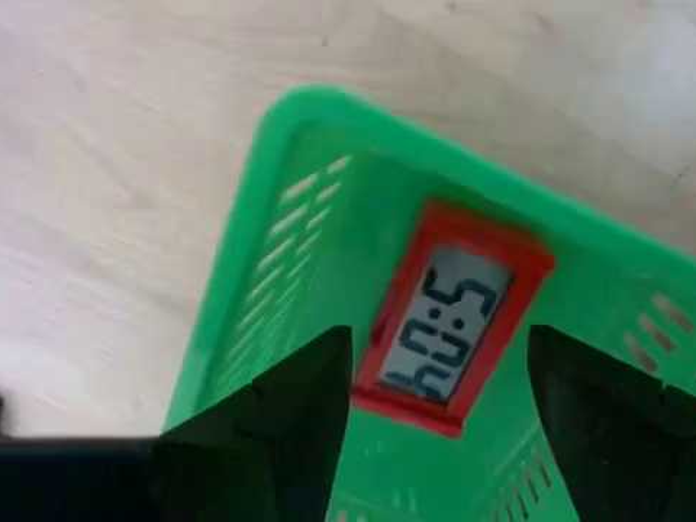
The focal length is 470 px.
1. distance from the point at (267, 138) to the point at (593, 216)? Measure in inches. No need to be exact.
2 in.
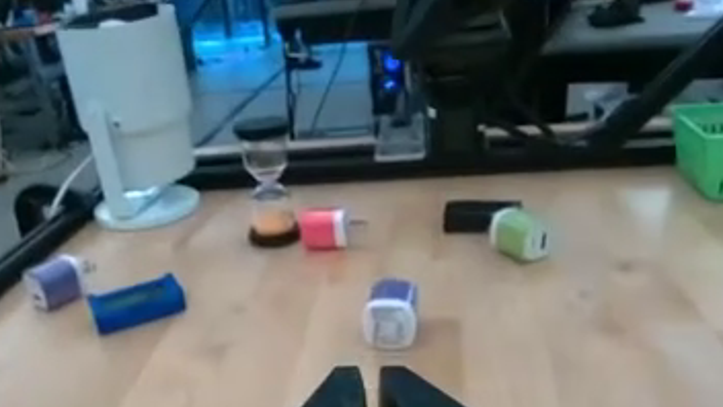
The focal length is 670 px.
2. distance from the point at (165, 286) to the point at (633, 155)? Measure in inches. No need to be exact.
18 in.
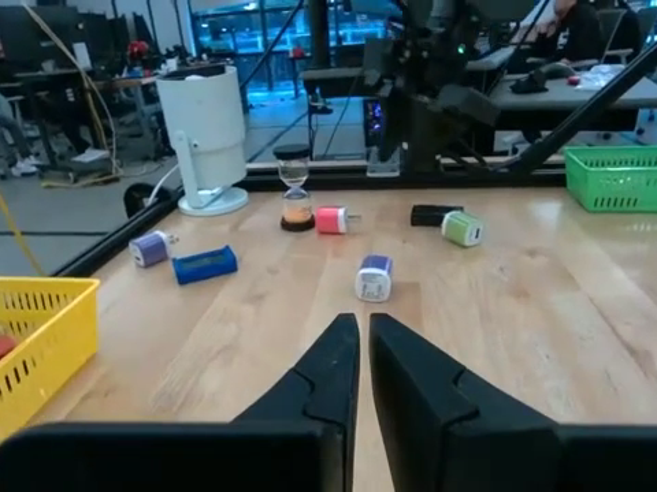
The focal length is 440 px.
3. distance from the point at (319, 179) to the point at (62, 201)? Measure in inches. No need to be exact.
133 in.
